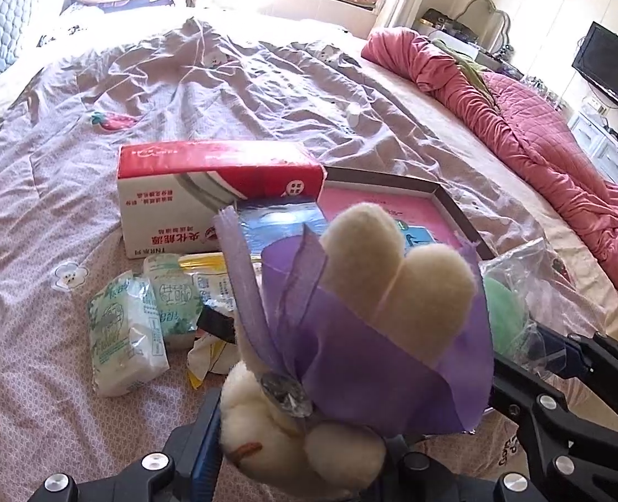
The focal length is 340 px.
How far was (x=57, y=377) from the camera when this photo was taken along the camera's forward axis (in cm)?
17.8

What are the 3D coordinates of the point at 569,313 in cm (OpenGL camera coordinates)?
(41.8, -7.7, -42.0)

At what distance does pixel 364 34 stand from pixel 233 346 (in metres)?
3.33

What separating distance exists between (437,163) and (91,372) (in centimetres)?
61.3

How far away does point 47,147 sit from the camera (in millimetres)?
349

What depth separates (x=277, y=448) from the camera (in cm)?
7.1

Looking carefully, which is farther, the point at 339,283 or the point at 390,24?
the point at 390,24

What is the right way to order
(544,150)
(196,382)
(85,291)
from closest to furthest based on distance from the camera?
1. (196,382)
2. (85,291)
3. (544,150)

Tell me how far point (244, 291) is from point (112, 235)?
0.28m

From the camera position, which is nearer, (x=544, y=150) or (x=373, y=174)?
(x=373, y=174)

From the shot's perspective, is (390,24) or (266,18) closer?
(266,18)

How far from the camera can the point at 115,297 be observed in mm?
204

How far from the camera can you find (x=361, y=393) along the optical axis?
66 mm

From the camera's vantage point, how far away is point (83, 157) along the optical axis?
1.166 ft

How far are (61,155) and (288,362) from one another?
1.456 ft

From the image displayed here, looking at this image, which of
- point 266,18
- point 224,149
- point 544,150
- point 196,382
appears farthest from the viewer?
point 266,18

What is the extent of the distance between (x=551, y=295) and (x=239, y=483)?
486mm

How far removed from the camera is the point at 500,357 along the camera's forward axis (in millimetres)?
112

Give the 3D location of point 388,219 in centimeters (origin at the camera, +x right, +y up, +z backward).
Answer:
(1.7, 0.7, -7.0)

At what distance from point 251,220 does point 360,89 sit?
0.57 metres

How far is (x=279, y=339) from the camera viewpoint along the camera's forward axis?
70mm

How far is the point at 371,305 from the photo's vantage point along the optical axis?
0.07 meters

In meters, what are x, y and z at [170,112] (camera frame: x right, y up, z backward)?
(-0.208, 0.226, -0.473)
